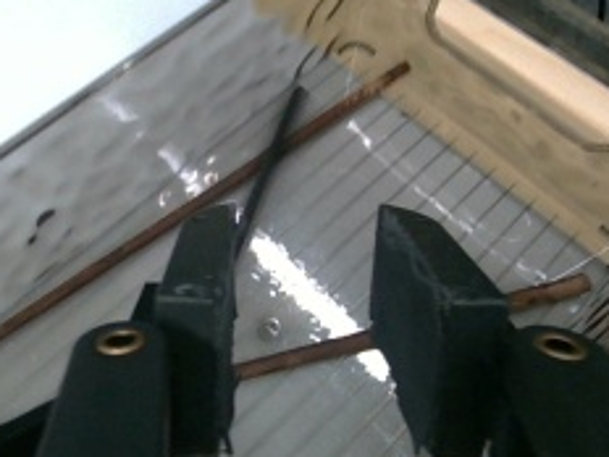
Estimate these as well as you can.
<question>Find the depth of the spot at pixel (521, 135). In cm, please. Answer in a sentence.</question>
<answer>It's about 23.5 centimeters away.</answer>
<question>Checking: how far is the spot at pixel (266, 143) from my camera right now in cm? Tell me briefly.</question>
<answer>About 24.4 centimeters from the camera.</answer>
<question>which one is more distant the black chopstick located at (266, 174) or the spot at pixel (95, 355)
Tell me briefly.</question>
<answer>The black chopstick located at (266, 174), I'd say.</answer>
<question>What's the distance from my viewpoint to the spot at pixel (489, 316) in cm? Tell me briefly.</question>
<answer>7.4 centimeters from the camera.</answer>
